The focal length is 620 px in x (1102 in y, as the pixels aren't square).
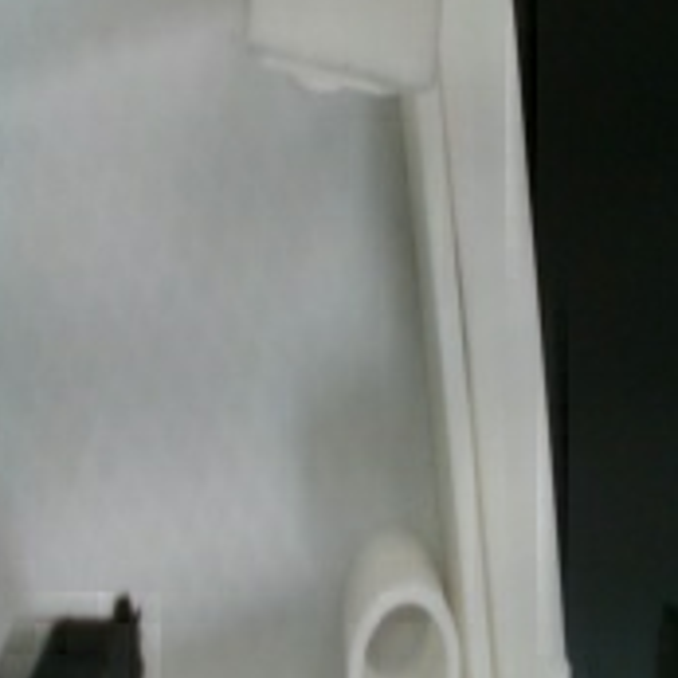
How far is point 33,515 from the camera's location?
0.191m

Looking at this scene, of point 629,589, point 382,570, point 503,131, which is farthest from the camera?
point 629,589

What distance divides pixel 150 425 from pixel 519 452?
0.362 ft

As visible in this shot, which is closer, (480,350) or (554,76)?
(480,350)

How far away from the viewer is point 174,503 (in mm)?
195

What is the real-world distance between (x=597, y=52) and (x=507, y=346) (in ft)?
0.213

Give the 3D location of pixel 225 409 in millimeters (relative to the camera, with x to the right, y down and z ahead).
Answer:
(-35, 12, 194)

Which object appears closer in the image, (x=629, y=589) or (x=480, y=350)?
(x=480, y=350)

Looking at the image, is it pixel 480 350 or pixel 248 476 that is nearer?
pixel 480 350

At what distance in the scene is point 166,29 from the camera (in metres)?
0.180

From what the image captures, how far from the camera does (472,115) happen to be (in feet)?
0.534

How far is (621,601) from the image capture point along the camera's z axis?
21.4 centimetres

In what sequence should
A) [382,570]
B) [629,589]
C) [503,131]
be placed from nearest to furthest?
[503,131], [382,570], [629,589]

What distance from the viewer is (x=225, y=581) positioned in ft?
0.655

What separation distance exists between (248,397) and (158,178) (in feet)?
0.150

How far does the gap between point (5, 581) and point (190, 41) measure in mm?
108

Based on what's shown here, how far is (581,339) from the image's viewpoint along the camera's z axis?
202 mm

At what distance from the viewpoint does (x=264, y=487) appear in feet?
0.648

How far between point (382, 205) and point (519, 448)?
58 millimetres

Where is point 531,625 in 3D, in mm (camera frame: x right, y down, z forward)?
(57, 47, 181)

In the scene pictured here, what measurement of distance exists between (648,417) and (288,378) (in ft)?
0.398

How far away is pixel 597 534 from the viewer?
210 mm

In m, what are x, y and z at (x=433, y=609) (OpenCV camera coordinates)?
(0.027, 0.044, 0.179)
